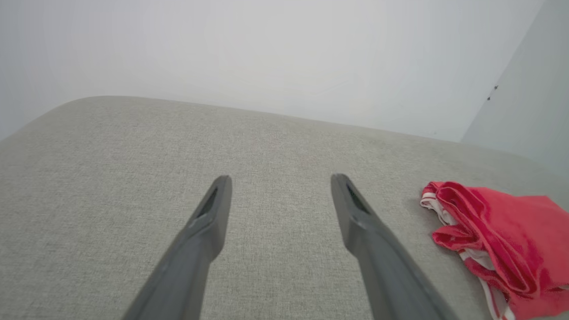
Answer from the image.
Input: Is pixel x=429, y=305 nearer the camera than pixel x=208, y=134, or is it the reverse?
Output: pixel x=429, y=305
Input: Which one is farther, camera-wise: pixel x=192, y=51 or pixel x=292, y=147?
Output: pixel x=192, y=51
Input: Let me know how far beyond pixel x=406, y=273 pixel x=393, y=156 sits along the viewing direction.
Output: 0.355 metres
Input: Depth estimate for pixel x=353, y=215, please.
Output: 0.084 metres
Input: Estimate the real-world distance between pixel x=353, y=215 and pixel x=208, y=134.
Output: 0.332 metres
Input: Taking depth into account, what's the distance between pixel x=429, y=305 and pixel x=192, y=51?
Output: 0.660 metres
